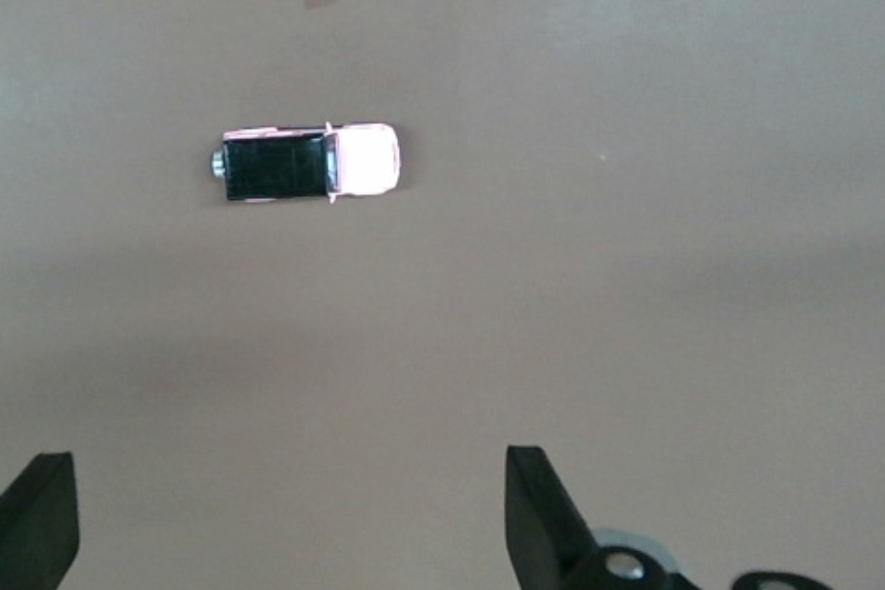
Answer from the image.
<question>In the end effector's frame, what displacement reaches the toy car (inches)?</question>
<answer>Right: 0.6 in, then up: 2.1 in, then forward: 14.3 in.</answer>
